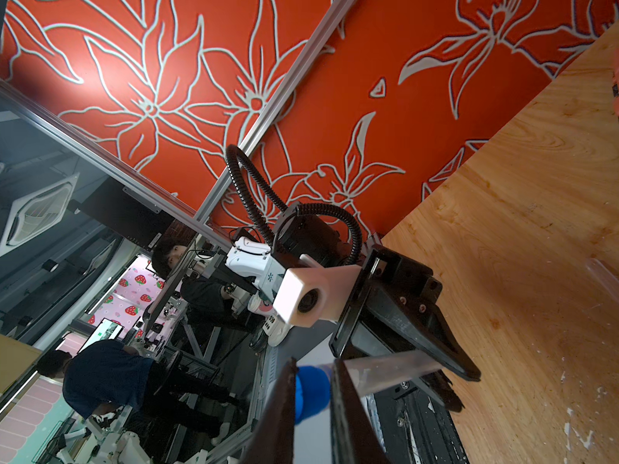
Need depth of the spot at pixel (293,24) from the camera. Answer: 51 cm
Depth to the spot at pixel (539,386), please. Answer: 29 cm
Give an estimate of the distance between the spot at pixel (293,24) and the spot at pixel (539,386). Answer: 66 cm
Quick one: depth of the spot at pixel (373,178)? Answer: 69 cm
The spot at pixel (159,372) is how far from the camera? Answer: 195 cm
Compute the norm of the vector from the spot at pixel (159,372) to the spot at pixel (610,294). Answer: 238 cm
